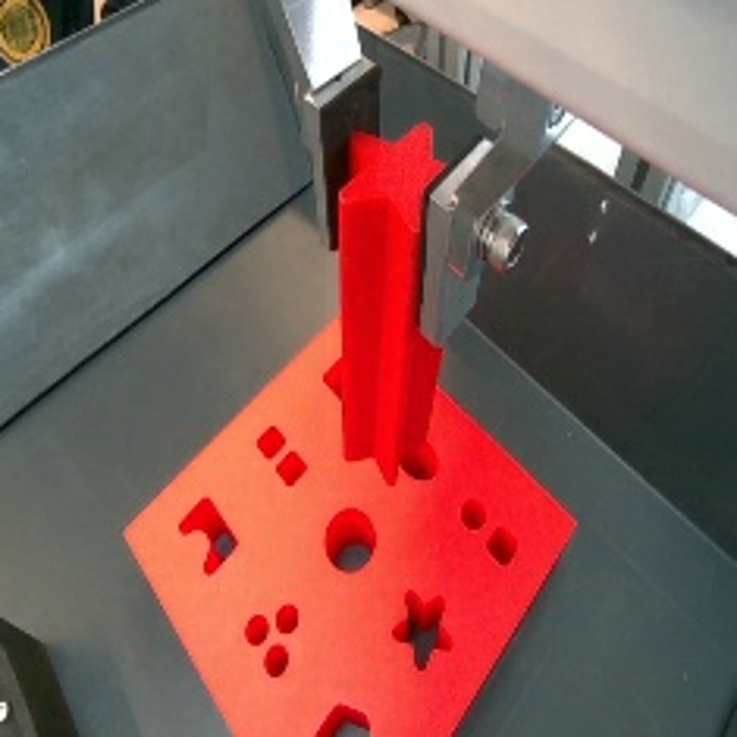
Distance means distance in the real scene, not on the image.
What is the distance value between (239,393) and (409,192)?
1.200 feet

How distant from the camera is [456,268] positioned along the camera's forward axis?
0.112 meters

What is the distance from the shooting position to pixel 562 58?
70 millimetres

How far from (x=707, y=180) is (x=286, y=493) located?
12.65 inches

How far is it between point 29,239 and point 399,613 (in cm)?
42.7

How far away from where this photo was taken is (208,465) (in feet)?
1.206

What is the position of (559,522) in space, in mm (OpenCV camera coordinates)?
(132, 80, 337)

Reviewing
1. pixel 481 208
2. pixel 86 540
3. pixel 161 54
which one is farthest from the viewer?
pixel 161 54

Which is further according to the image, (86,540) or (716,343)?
(86,540)

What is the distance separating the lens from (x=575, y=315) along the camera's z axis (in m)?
0.398

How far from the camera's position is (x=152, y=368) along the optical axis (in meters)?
0.476

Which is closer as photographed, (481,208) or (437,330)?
(481,208)

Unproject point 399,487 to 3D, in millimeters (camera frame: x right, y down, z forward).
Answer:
(23, 64, 353)

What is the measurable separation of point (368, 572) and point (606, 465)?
220mm

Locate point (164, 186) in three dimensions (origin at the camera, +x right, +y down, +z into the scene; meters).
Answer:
(-0.217, -0.145, 0.517)

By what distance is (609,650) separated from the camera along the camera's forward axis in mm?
343

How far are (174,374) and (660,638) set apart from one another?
1.434 feet

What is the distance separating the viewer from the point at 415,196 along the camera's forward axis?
12.0cm

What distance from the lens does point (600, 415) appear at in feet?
1.351

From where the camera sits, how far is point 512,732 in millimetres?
322

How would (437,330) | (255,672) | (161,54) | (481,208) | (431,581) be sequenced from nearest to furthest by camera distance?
1. (481,208)
2. (437,330)
3. (255,672)
4. (431,581)
5. (161,54)

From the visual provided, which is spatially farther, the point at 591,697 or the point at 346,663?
the point at 591,697

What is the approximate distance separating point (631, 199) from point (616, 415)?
0.135 metres
